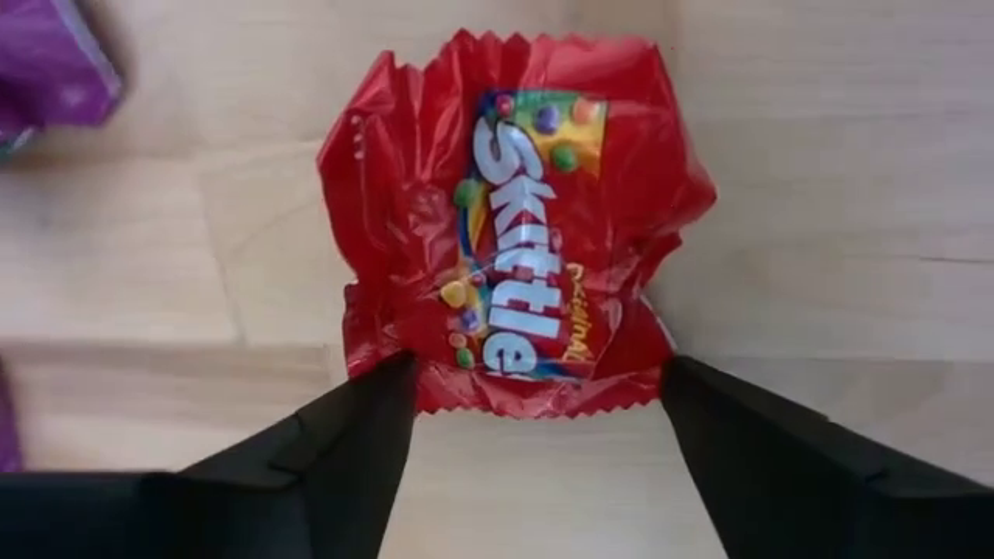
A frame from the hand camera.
<question>Loading items starting from the right side of the image, is the red candy packet near (x=516, y=177) loaded before or after the purple packet near (x=59, y=79)?
(a) before (b) after</question>
<answer>(a)</answer>
<question>Which way should I push the purple packet near (x=59, y=79) to get it farther from the red candy packet near (x=516, y=177): right or left, from the camera's view?
(a) right (b) left</question>
<answer>(b)</answer>
